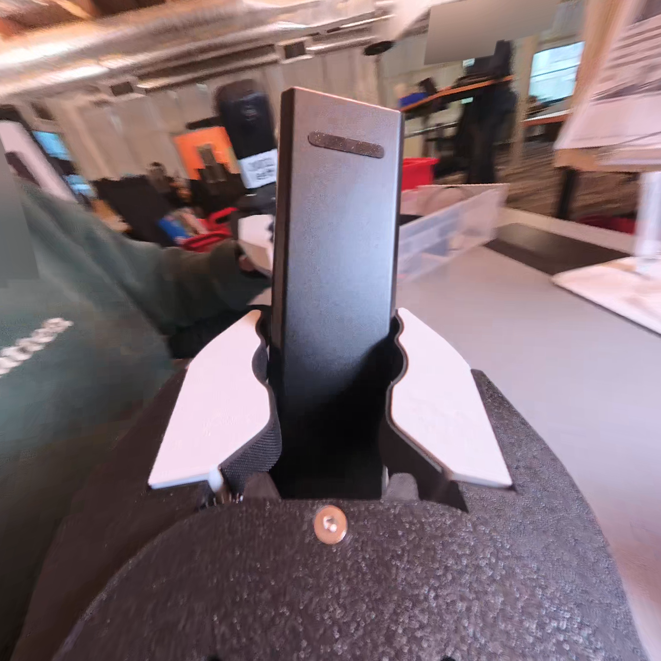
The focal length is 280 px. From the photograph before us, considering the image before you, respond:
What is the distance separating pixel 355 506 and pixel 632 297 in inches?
18.03

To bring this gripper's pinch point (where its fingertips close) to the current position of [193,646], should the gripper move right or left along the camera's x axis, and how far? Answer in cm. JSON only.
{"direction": "left", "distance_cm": 1.8}

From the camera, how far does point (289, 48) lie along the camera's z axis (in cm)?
494.6

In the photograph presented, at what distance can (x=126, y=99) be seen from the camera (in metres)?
4.712

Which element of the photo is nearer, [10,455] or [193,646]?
[193,646]

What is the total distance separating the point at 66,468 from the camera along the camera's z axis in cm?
21.3

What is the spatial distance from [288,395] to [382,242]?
7.0 cm

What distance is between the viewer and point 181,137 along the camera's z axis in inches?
141.31

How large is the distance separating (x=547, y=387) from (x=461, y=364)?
9.14 inches

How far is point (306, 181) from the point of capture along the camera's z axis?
101 millimetres

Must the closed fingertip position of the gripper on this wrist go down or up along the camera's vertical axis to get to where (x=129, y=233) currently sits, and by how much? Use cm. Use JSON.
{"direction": "up", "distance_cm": 41.6}

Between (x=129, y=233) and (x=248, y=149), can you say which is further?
(x=129, y=233)

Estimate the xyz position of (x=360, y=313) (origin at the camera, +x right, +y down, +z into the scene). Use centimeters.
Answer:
(1.2, -0.7, 10.9)

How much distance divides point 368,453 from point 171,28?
6255mm

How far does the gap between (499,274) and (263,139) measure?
0.398 m

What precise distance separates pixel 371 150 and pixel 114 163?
22.642 ft

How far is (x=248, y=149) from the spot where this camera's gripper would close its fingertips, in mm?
203

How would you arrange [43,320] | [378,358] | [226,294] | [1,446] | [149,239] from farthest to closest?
[149,239] > [226,294] > [43,320] > [1,446] > [378,358]

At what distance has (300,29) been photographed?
4.530 m

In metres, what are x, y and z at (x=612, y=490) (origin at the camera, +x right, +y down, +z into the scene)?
(0.187, 0.106, 0.184)

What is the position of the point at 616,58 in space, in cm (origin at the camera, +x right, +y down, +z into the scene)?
(30.4, -28.9, 29.5)

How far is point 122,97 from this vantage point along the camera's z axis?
4678 millimetres

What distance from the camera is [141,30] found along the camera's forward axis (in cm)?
380.8

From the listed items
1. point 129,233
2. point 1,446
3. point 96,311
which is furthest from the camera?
point 129,233

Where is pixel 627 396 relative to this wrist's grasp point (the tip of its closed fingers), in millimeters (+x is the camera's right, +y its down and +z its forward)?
(253, 65, 91)

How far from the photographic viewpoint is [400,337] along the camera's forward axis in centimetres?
10.6

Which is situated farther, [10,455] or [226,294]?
[226,294]
